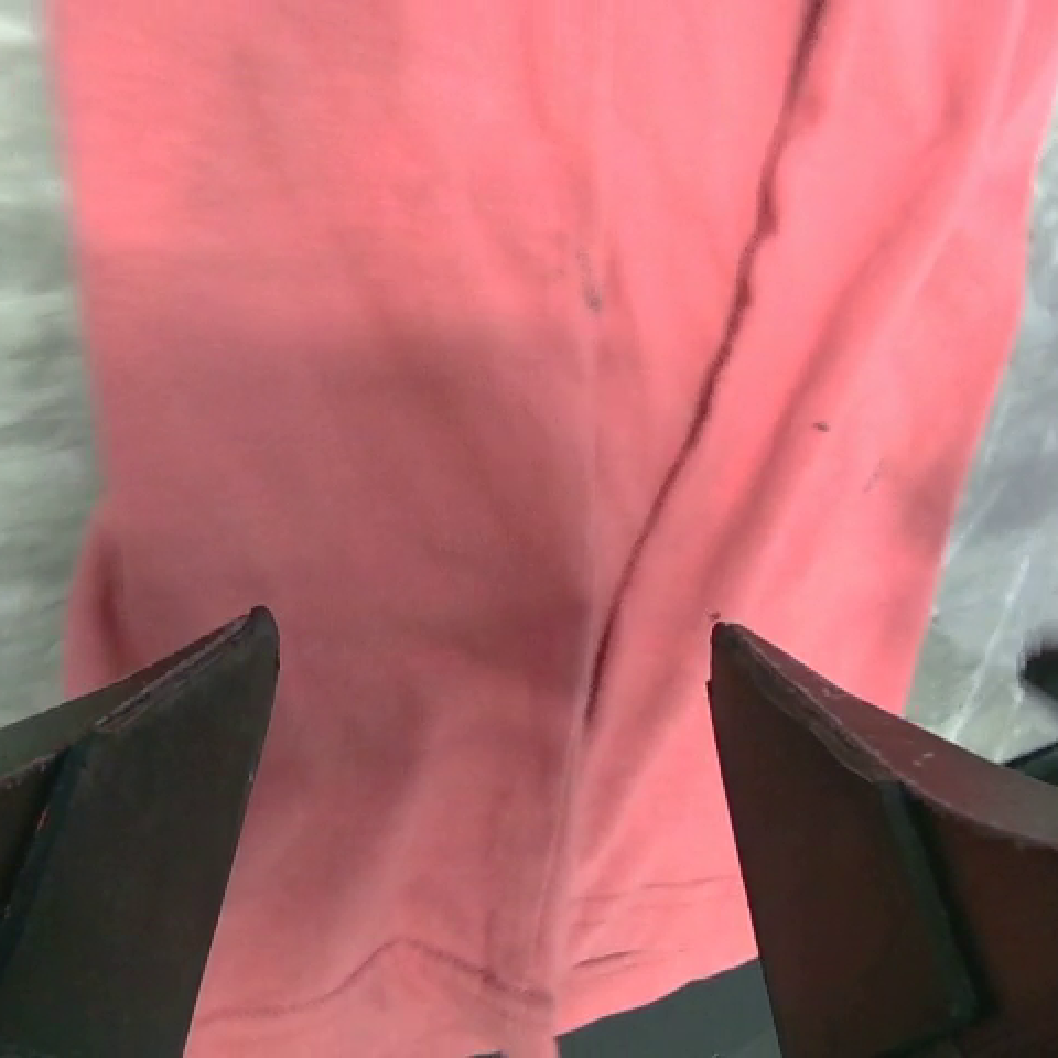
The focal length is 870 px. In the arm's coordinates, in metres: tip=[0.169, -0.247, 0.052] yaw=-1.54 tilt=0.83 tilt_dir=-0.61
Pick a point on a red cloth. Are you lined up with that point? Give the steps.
Red cloth: at (538, 336)
Going straight down, the gripper lands at: (386, 574)
Offset right in the image ≈ 0.037 m
Offset up in the image ≈ 0.049 m
Image right, in the arm's axes = (cos(yaw), sin(yaw)) = (cos(-1.54), sin(-1.54)) = (0.031, -1.000)
Image up, in the arm's axes = (-sin(yaw), cos(yaw)) = (1.000, 0.031)
Move = offset right × image right + offset up × image up = 0.037 × (0.031, -1.000) + 0.049 × (1.000, 0.031) = (0.050, -0.035) m
Target = tip + move = (0.169, -0.247) + (0.050, -0.035) = (0.219, -0.282) m
Distance to move = √(0.050² + (-0.035)²) = 0.061 m
Lined up (within 0.02 m)? 0.061 ≥ 0.02, so no
